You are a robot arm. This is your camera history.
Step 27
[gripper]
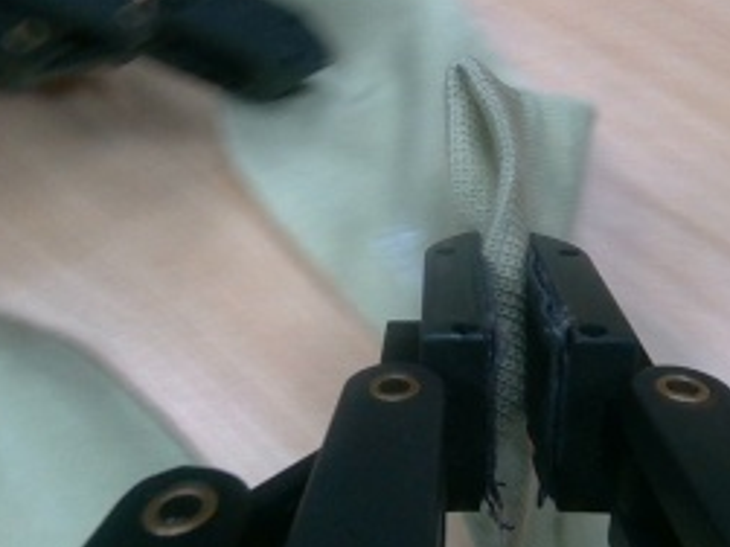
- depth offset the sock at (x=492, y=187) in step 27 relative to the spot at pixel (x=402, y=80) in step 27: -43 mm.
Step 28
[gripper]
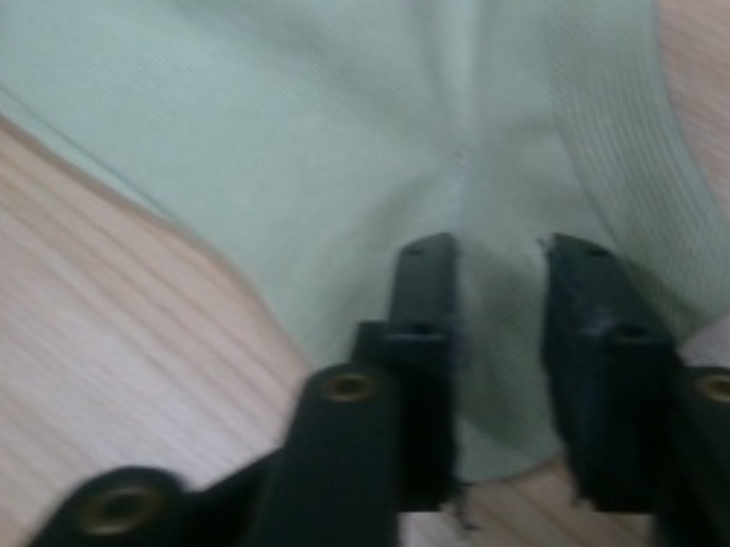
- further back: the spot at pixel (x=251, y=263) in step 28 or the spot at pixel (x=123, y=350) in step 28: The spot at pixel (x=123, y=350) in step 28.
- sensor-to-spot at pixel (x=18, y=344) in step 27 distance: 159 mm.
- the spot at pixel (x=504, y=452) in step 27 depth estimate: 95 mm.
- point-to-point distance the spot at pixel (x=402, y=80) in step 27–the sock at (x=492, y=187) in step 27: 57 mm.
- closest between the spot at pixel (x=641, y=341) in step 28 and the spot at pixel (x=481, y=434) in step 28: The spot at pixel (x=641, y=341) in step 28.
